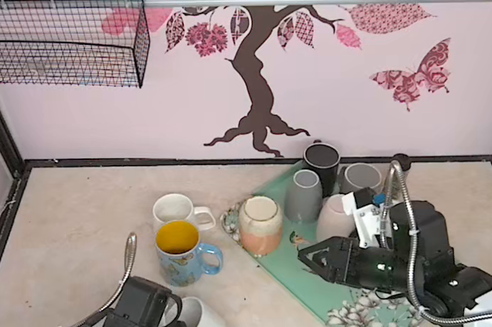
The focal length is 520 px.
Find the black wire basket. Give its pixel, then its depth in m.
(21, 20), 0.949 m
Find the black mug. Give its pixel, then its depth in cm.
(322, 156), 111.1 cm
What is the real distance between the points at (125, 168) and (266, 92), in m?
0.380
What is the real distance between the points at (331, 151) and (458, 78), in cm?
32.9
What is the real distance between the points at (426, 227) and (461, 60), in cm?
64.0
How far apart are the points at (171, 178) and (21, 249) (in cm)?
35.7
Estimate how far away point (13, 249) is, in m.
1.074
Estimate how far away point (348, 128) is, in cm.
122.9
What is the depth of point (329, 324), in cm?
95.6
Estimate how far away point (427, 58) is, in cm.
109.7
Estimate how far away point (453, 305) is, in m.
0.600
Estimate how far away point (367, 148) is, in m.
1.290
